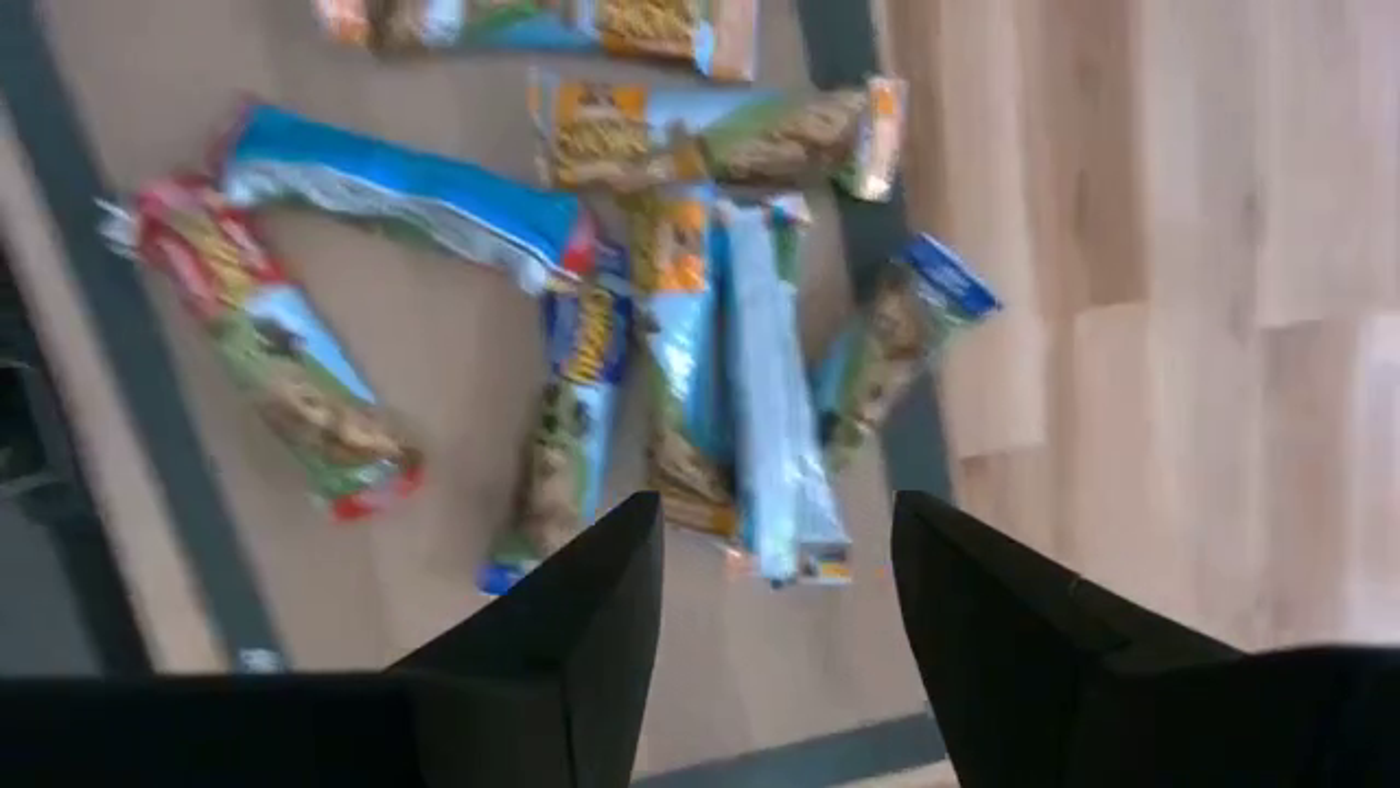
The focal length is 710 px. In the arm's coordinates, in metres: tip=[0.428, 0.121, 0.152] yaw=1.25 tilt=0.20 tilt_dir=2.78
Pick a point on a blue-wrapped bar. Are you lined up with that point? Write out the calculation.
Blue-wrapped bar: pixel (768, 427)
Going straight down, the gripper lands at: (736, 392)
Gap right in the picture ≈ 0.010 m
Gap up in the picture ≈ -0.011 m
Picture right, in the arm's axes = (cos(yaw), sin(yaw)) = (cos(1.25), sin(1.25)) = (0.315, 0.949)
Picture up, in the arm's axes = (-sin(yaw), cos(yaw)) = (-0.949, 0.315)
Move = gap right × picture right + gap up × picture up = 0.010 × (0.315, 0.949) + (-0.011) × (-0.949, 0.315) = (0.014, 0.006) m
Target = tip + move = (0.428, 0.121) + (0.014, 0.006) = (0.442, 0.127) m
Distance to move = √(0.014² + 0.006²) = 0.015 m
Lined up (within 0.02 m)? 0.015 < 0.02, so yes
